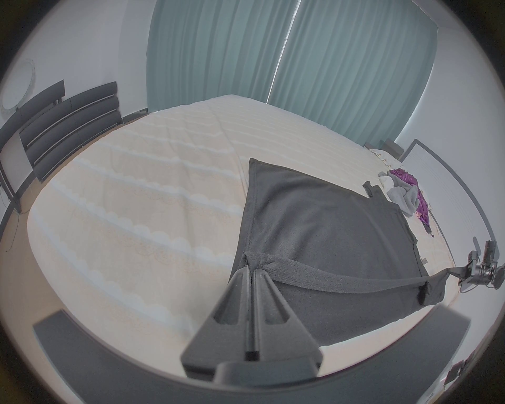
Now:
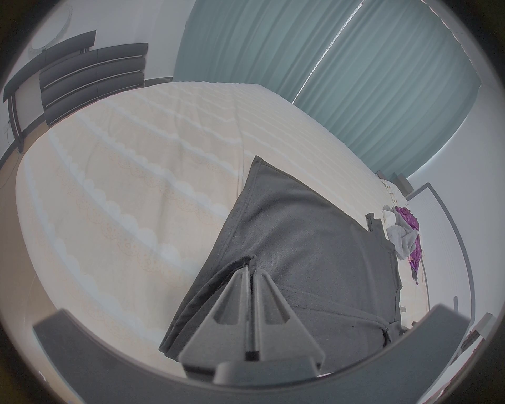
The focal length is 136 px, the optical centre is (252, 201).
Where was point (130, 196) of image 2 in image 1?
[154, 217]
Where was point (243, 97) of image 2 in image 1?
[222, 110]
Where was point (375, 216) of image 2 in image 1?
[372, 183]
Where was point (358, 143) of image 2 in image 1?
[338, 122]
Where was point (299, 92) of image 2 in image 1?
[270, 90]
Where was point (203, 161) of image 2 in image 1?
[207, 173]
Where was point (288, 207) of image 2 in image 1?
[290, 193]
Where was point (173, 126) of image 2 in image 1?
[171, 151]
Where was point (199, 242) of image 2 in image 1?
[226, 238]
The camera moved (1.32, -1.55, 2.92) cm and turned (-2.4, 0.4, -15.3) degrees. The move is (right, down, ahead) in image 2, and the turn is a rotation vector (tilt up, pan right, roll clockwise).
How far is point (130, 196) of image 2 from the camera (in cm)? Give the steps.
Match in image 1: (154, 217)
Lens distortion: too large to triangulate
Depth ≈ 12.7 cm
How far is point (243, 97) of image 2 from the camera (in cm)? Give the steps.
Match in image 1: (222, 110)
Lens distortion: too large to triangulate
Depth ≈ 49.7 cm
